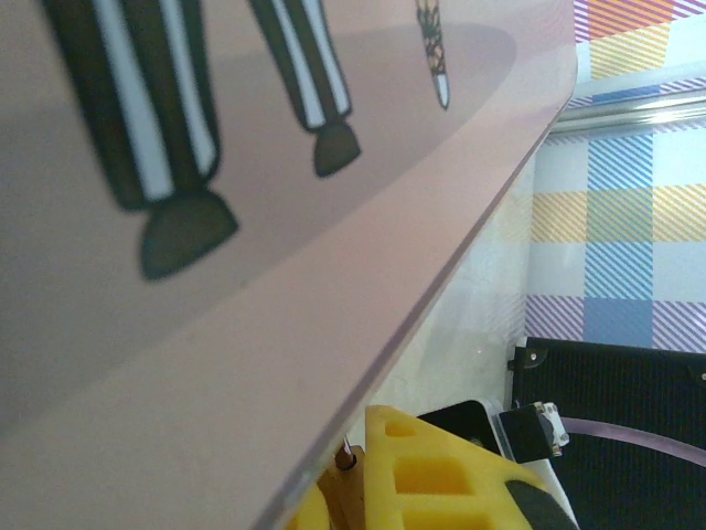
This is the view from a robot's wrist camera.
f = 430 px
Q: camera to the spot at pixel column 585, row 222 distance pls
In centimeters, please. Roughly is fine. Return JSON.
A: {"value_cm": 69}
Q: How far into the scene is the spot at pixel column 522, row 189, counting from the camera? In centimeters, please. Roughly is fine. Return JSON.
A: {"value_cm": 60}
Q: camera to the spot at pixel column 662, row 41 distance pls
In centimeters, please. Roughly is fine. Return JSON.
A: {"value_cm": 56}
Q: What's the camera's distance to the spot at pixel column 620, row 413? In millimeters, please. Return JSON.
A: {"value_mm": 448}
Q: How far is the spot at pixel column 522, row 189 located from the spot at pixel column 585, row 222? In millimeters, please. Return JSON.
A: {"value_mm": 171}
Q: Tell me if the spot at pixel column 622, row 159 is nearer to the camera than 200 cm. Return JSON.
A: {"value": true}
